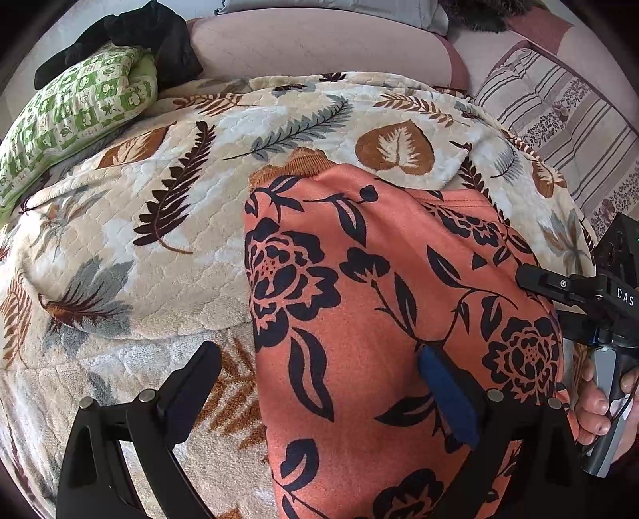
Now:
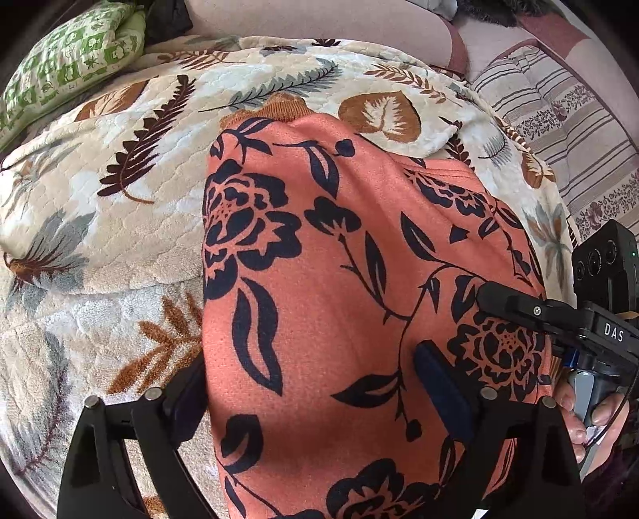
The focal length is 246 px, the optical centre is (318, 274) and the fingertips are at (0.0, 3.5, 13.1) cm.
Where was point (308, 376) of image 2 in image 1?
[354, 404]
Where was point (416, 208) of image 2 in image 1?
[440, 239]
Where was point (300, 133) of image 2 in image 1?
[327, 187]
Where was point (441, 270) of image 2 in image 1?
[468, 294]
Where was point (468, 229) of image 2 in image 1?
[485, 257]
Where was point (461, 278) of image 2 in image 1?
[486, 299]
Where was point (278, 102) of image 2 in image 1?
[301, 157]
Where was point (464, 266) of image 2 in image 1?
[488, 288]
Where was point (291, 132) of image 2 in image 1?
[318, 187]
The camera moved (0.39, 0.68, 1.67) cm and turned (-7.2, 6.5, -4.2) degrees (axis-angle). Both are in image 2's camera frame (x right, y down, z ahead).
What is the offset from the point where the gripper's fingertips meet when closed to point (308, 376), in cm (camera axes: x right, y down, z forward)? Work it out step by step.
Same point in image 1: (354, 404)
Lens distortion: too large to triangulate
Estimated depth ≈ 7.5 cm
Right of the camera ≈ -0.3 cm
Down from the camera ≈ 3.3 cm
From the fingertips = (right, down, depth) - fingertips = (-0.3, 3.3, 7.5) - (0.0, 3.5, 13.1) = (-0.3, -0.2, -5.6) cm
Between the fingers? no
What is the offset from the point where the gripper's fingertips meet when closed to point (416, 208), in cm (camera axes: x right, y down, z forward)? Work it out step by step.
Same point in image 1: (440, 239)
Lens distortion: too large to triangulate
Estimated depth ≈ 13.1 cm
Right of the camera ≈ 5.7 cm
Down from the camera ≈ -3.8 cm
From the fingertips = (right, down, depth) - fingertips = (5.7, -3.8, 13.1) - (0.0, 3.5, 13.1) = (5.7, -7.3, 0.0) cm
Between the fingers? no
